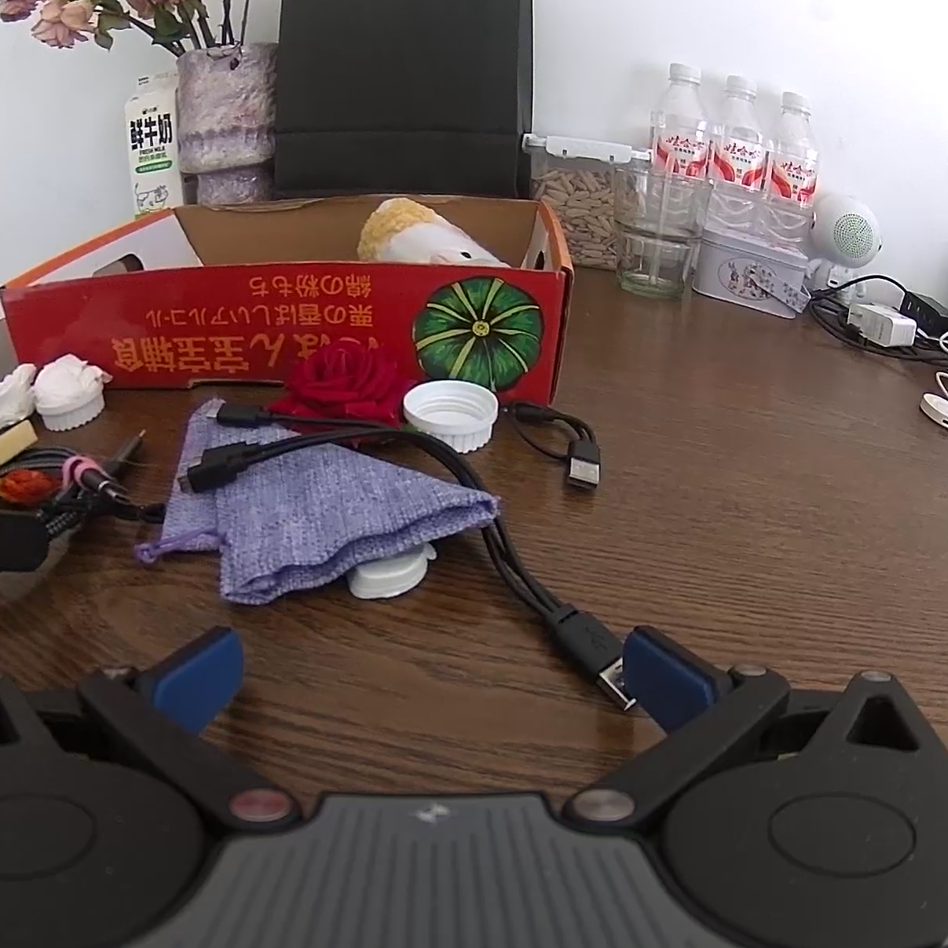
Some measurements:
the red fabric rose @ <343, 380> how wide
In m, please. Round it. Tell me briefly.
The red fabric rose @ <343, 380> is approximately 0.05 m in width.
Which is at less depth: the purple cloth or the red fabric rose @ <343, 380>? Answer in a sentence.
Of the red fabric rose @ <343, 380> and the purple cloth, the one nearer the lens is the purple cloth.
